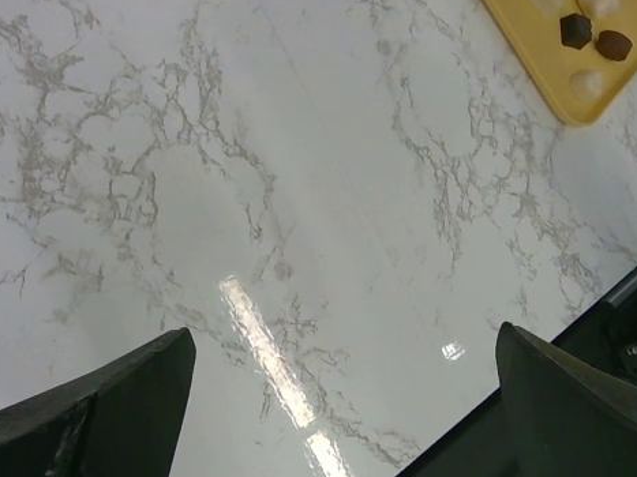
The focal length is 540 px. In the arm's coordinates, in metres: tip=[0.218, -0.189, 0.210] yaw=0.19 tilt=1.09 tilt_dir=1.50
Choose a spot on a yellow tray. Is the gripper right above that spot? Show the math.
Yellow tray: at (532, 32)
Spot straight below the gripper: (201, 346)
Gap right in the picture: about 0.285 m
Gap up in the picture: about 0.285 m
Picture right, in the arm's axes = (cos(yaw), sin(yaw)) = (cos(0.19), sin(0.19)) = (0.982, 0.189)
Picture up, in the arm's axes = (-sin(yaw), cos(yaw)) = (-0.189, 0.982)
Move = gap right * picture right + gap up * picture up = 0.285 * (0.982, 0.189) + 0.285 * (-0.189, 0.982) = (0.226, 0.334) m
Target = tip + move = (0.218, -0.189) + (0.226, 0.334) = (0.444, 0.145) m
Distance to move = sqrt(0.226^2 + 0.334^2) = 0.403 m
Lined up (within 0.02 m)? 0.403 >= 0.02, so no
